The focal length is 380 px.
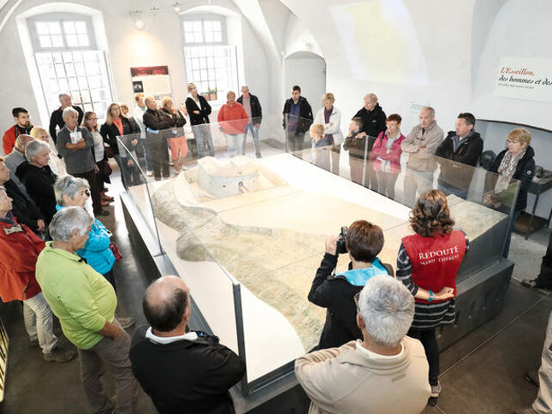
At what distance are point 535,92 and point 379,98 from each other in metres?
2.96

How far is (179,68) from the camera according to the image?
1024cm

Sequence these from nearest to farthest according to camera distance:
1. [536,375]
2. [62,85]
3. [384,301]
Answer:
[384,301] < [536,375] < [62,85]

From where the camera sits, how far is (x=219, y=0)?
10.1 meters

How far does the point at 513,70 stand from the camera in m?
5.23

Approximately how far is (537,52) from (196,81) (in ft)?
28.7

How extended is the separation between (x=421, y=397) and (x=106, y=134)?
6.21 meters

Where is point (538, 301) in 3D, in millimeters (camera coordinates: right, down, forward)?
(2706, 969, 3886)

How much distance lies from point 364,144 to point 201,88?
24.9 ft

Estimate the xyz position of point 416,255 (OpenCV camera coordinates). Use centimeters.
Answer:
(81, 28, 218)

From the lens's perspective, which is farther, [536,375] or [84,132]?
[84,132]

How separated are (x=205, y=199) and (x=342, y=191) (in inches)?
70.2

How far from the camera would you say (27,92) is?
28.6 feet

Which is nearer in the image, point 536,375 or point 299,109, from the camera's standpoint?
point 536,375

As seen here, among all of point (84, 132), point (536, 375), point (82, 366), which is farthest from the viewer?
point (84, 132)

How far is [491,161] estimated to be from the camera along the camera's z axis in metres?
5.24

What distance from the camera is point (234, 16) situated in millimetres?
10858

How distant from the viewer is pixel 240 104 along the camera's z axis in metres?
7.45

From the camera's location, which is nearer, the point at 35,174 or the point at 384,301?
the point at 384,301

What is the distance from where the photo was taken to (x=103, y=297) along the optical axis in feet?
7.51

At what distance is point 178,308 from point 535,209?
5.63m

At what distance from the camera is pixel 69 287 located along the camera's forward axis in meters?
2.11

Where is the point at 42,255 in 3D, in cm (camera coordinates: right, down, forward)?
(-131, 27, 216)
